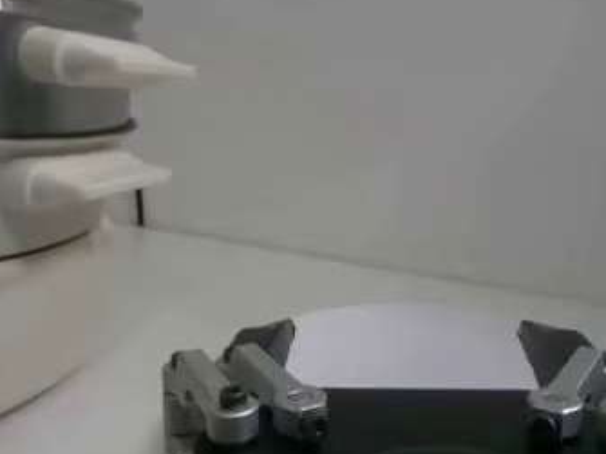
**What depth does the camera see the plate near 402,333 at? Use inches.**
I'd say 17.4 inches.

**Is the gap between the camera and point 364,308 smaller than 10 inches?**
no

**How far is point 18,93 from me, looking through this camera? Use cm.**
About 28.1 centimetres from the camera.

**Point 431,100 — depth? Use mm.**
608 millimetres or so.

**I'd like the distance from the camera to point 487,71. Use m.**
Roughly 0.589 metres.

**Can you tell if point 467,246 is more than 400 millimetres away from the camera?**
yes

